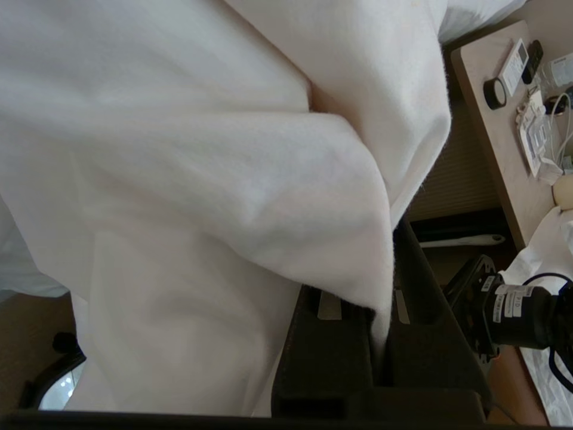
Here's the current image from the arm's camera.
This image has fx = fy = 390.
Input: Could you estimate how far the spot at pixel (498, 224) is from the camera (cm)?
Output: ~79.8 cm
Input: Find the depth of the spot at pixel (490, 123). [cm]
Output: ~65.3 cm
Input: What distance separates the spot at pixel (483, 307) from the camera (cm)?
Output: ~50.8 cm
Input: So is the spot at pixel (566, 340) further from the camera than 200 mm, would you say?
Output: yes
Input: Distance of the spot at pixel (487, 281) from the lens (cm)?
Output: ~53.4 cm
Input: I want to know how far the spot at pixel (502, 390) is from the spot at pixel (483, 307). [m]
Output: ~0.331 m
